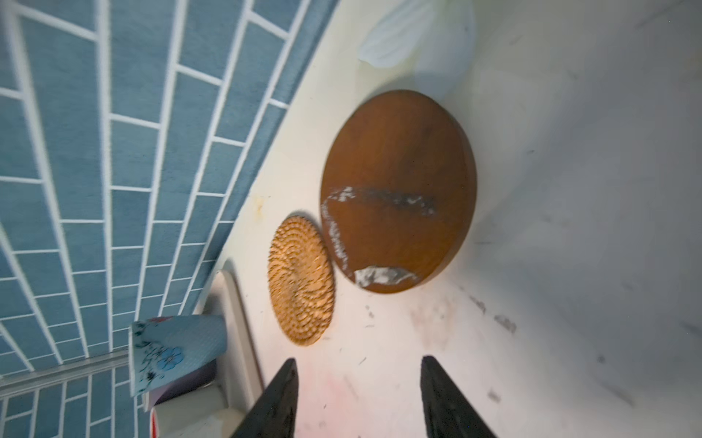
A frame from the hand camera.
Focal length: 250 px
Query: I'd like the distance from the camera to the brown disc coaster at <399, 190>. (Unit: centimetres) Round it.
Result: 14
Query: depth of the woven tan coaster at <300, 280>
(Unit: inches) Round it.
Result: 9
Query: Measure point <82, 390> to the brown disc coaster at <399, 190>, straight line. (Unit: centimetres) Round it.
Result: 92
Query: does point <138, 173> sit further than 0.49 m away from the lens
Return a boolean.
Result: false
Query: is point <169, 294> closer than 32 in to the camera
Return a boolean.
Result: true
